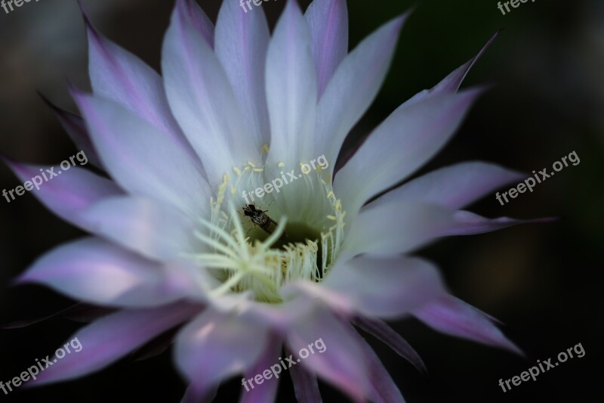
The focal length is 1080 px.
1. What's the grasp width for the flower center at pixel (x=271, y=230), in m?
approximately 0.030 metres
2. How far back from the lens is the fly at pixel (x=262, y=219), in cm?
approximately 21.4 centimetres
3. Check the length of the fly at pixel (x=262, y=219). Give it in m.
approximately 0.011 metres
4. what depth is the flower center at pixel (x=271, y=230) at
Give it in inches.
approximately 8.6 inches
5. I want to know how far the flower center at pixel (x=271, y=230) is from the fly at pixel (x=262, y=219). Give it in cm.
approximately 0.6 centimetres
